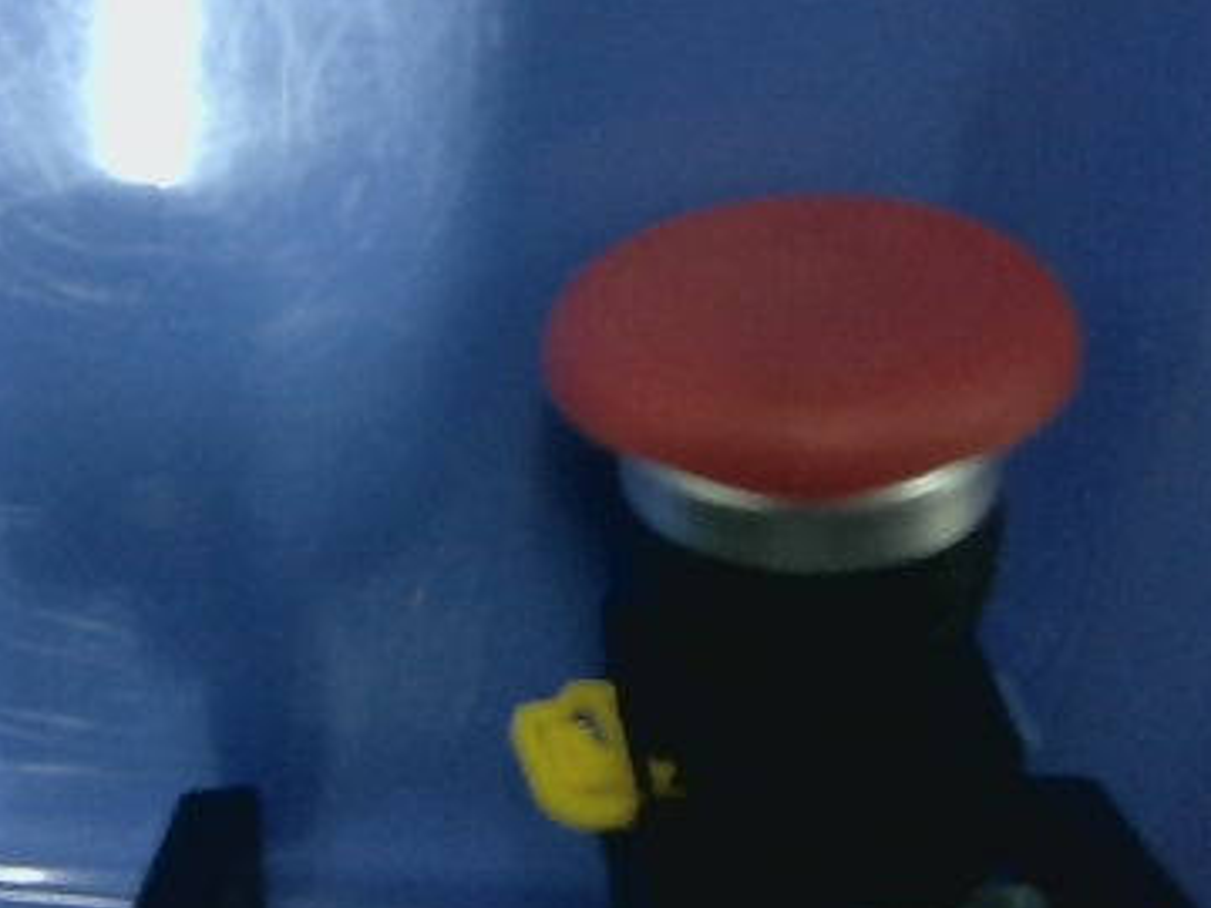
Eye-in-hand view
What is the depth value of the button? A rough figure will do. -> 11 centimetres
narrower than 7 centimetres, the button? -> yes
